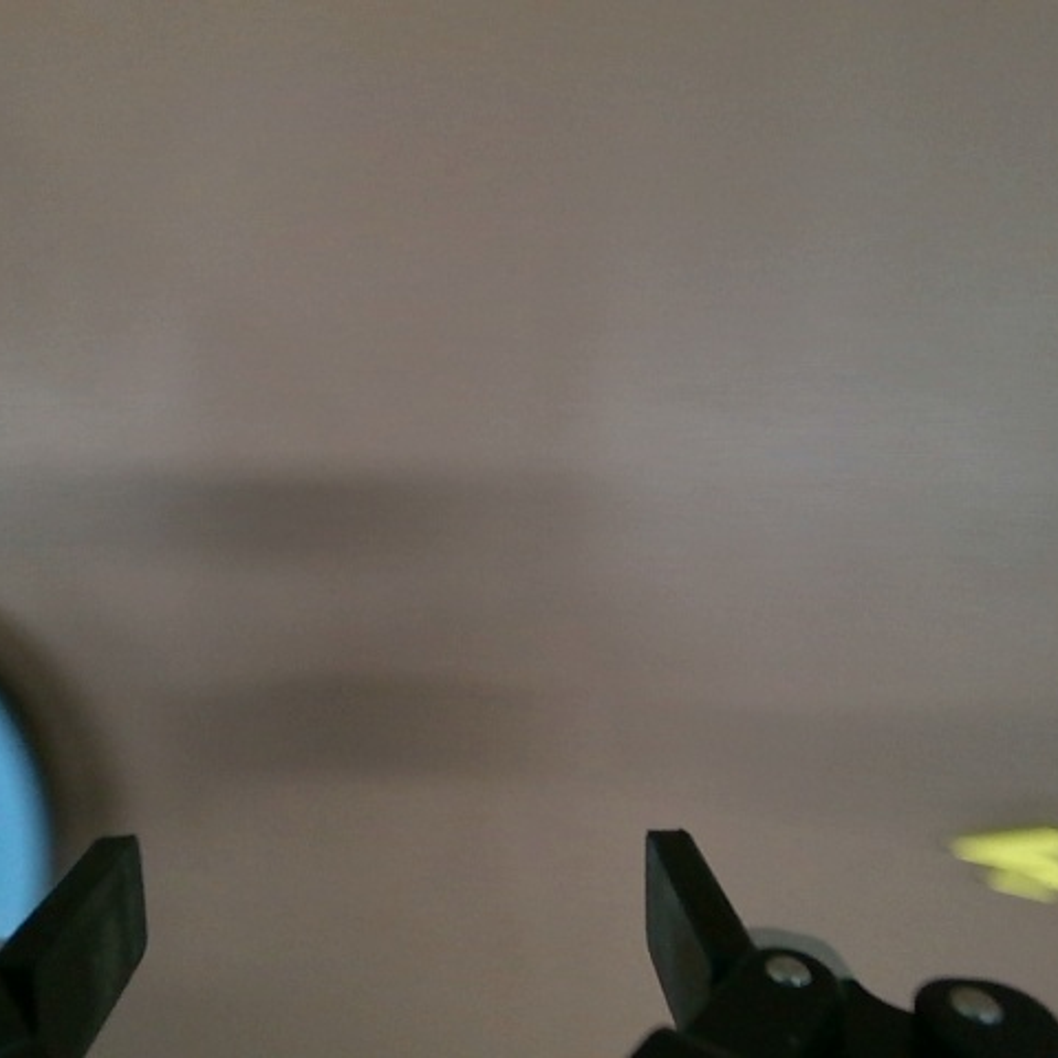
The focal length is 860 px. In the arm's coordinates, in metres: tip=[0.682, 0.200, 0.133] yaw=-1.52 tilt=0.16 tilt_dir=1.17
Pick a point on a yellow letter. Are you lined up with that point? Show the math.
Yellow letter: pixel (1032, 865)
Where the gripper would land: (474, 686)
Error right in the image ~ 0.183 m
Error up in the image ~ -0.055 m
Image right, in the arm's axes = (cos(yaw), sin(yaw)) = (cos(-1.52), sin(-1.52)) = (0.051, -0.999)
Image up, in the arm's axes = (-sin(yaw), cos(yaw)) = (0.999, 0.051)
Move = error right * image right + error up * image up = 0.183 * (0.051, -0.999) + (-0.055) * (0.999, 0.051) = (-0.046, -0.186) m
Target = tip + move = (0.682, 0.200) + (-0.046, -0.186) = (0.636, 0.014) m
Distance to move = sqrt((-0.046)**2 + (-0.186)**2) = 0.192 m
Lined up (within 0.02 m)? 0.192 >= 0.02, so no
